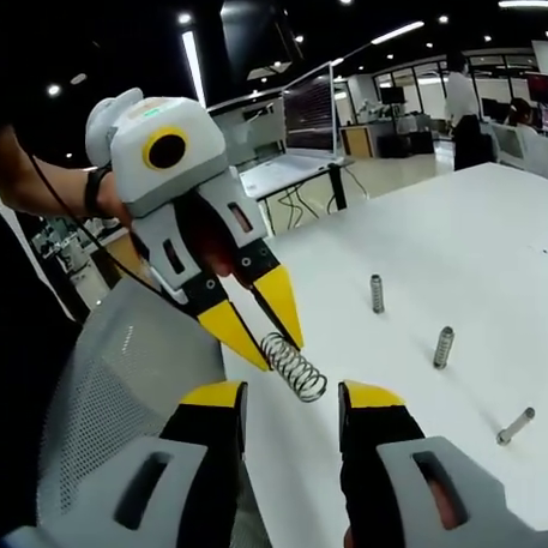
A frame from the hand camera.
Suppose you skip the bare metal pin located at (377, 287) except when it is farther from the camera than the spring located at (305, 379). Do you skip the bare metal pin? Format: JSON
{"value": "no"}
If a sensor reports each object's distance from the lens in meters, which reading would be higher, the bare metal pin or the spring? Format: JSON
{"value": "the bare metal pin"}
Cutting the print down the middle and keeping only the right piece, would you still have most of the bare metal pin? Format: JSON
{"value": "yes"}
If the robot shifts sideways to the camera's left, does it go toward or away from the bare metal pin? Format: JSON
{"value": "away from"}
